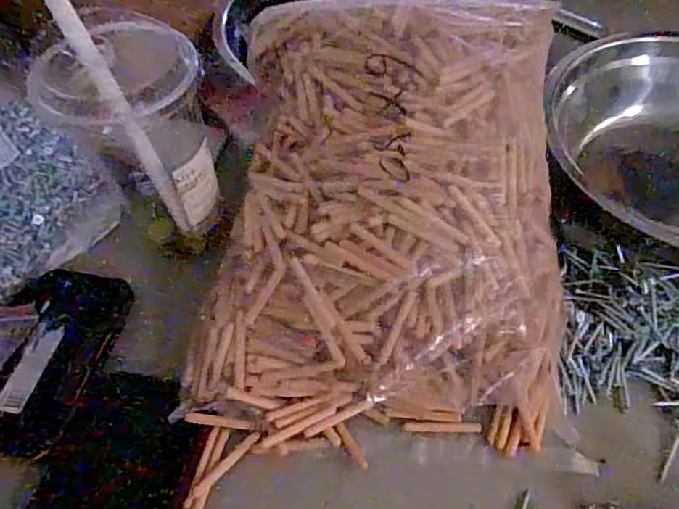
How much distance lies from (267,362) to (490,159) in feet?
0.642

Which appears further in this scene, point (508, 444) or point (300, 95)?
point (300, 95)

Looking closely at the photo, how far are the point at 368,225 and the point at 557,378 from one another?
0.164 m

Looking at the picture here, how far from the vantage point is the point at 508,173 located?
13.90 inches

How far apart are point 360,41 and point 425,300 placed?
0.181 m

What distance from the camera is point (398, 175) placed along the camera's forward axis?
34.4 cm

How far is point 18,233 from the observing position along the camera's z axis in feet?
1.298

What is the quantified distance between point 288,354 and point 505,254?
0.505 ft

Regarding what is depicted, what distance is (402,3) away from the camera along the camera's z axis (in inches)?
15.05

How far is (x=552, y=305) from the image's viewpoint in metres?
0.363

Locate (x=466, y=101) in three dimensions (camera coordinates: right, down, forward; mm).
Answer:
(86, -104, 361)

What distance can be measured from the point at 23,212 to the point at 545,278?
35.6cm

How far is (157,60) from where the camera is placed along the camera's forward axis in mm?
379

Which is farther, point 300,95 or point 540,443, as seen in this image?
point 300,95

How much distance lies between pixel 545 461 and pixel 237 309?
8.45 inches

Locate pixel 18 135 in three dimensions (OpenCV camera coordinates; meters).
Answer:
(-0.206, -0.077, 0.377)

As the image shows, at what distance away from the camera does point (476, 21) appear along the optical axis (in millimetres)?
385

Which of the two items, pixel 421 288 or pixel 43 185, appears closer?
pixel 421 288

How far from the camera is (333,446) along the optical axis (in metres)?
0.346

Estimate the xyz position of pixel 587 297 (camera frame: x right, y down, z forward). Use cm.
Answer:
(18.4, 3.2, 38.8)

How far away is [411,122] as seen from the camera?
1.159 feet
